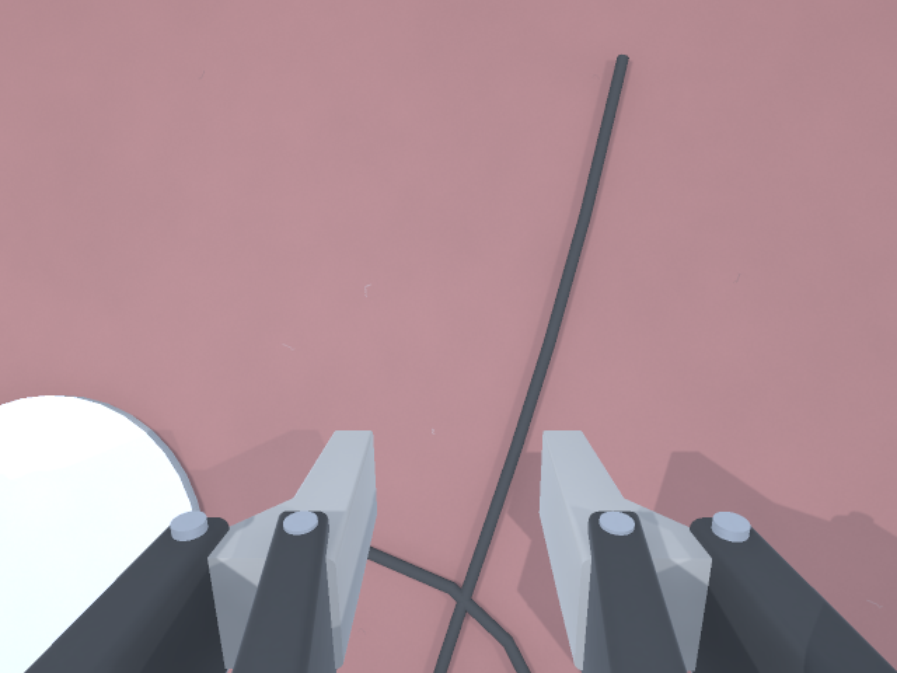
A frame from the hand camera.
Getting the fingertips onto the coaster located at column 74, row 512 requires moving 4.5 in to the left, 1.8 in down and 2.0 in forward.
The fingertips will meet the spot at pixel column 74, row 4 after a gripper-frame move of 5.1 in to the left, 4.1 in up and 4.7 in forward.
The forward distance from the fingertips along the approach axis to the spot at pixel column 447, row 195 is 3.3 in.
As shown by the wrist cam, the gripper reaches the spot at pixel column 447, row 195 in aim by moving up.
